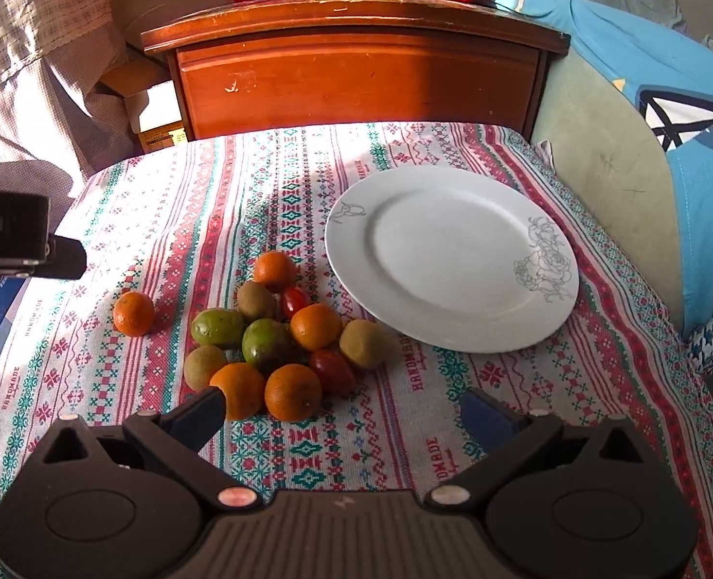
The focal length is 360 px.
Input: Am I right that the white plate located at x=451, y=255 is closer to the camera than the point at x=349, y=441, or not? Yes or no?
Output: No.
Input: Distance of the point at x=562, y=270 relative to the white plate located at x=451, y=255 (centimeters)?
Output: 9.3 centimeters.
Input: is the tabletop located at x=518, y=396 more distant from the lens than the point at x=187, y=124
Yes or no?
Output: No.
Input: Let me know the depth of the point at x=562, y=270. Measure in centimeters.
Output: 25.4 centimeters.
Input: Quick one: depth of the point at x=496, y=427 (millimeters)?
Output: 98 millimeters.
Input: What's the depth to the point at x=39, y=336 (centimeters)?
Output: 21.4 centimeters.
